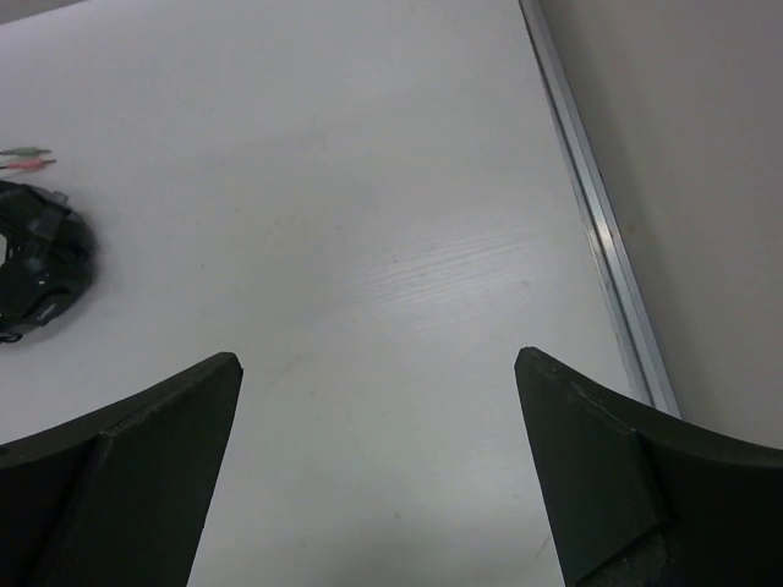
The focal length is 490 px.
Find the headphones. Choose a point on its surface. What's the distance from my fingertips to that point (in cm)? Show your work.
Where the fingertips would meet: at (376, 359), depth: about 14.9 cm
Headphones: at (47, 272), depth: about 43.3 cm
Ahead = object depth - fingertip depth = 43.3 - 14.9 = 28.4 cm
Right of the fingertips: about -30.9 cm
Down from the fingertips: about -4.2 cm
Distance = sqrt(ahead^2 + right^2 + down^2) = sqrt(28.4^2 + (-30.9)^2 + (-4.2)^2) = 42.2 cm
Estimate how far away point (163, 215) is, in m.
0.498
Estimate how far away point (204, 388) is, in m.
0.122
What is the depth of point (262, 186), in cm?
48.8
